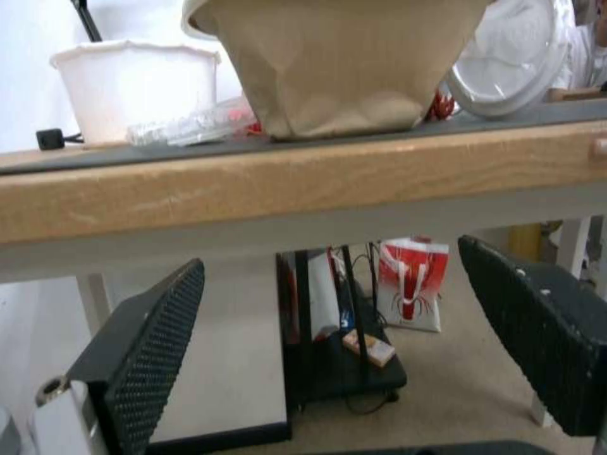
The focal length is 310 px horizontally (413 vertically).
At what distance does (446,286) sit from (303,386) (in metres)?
1.083

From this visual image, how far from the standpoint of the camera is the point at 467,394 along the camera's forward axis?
109.4cm

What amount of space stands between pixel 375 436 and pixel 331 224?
3.183ft

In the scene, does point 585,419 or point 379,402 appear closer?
point 585,419

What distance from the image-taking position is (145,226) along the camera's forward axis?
0.147m

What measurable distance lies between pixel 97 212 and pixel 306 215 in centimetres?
10.1

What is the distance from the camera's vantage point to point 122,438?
0.215 ft

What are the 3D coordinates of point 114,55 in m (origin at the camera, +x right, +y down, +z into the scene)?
(-0.228, -0.160, 0.359)

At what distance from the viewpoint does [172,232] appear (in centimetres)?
15.9

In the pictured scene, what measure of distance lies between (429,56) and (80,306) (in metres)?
0.983

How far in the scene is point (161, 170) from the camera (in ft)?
0.464

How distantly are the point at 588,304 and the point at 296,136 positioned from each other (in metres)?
0.151

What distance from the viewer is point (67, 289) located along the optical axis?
0.820m

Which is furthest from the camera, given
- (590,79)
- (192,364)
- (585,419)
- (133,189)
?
(590,79)

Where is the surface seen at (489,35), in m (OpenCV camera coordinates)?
(0.149, -0.120, 0.244)

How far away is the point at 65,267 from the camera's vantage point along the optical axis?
0.162 meters

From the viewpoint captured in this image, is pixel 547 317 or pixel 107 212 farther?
pixel 107 212

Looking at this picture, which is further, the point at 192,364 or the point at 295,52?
the point at 192,364

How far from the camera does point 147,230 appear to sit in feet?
0.518

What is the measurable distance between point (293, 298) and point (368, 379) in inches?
13.76

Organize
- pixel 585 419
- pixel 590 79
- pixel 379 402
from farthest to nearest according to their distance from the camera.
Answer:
pixel 590 79
pixel 379 402
pixel 585 419

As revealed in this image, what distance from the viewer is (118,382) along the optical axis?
6.5cm

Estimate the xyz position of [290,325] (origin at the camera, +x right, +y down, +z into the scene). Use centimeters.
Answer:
(-5.8, 27.8, 124.0)
